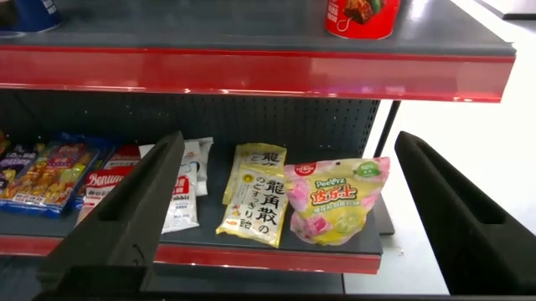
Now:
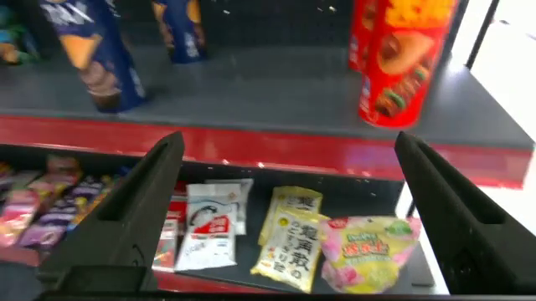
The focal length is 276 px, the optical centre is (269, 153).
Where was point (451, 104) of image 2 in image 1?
[427, 18]
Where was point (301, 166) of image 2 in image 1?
[262, 89]
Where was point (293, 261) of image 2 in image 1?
[260, 216]
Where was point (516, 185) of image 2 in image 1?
[495, 97]
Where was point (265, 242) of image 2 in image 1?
[230, 200]
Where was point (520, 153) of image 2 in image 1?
[502, 59]
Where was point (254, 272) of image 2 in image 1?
[219, 232]
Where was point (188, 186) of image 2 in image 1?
[141, 148]
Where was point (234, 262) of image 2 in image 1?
[197, 224]
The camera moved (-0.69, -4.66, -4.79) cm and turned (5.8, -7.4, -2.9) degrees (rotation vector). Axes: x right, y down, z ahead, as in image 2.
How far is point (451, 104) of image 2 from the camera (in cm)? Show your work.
Match in image 1: (427, 18)
Lens distortion: small
Corrected for the turn = (427, 18) rotated by (-5.8, 7.4, 2.9) degrees = (476, 50)
Shift in y = 50 − 104 = -54 px
Pixels from centre = 50 − 153 = -103 px
Depth = (focal length × move down − pixels from centre × move ahead) ÷ shift = (276 × (-4.66) − (-103) × (-4.79)) ÷ (-54) = (-1286.16 − 493.37) ÷ (-54) = -1779.53 ÷ (-54) = 33.0 cm
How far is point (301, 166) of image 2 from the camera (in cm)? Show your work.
Match in image 1: (262, 89)
Lens distortion: small
Corrected for the turn = (262, 89) rotated by (-5.8, 7.4, 2.9) degrees = (300, 118)
Shift in y = 118 − 166 = -48 px
Pixels from centre = 118 − 153 = -35 px
Depth = (focal length × move down − pixels from centre × move ahead) ÷ shift = (276 × (-4.66) − (-35) × (-4.79)) ÷ (-48) = (-1286.16 − 167.65) ÷ (-48) = -1453.81 ÷ (-48) = 30.3 cm
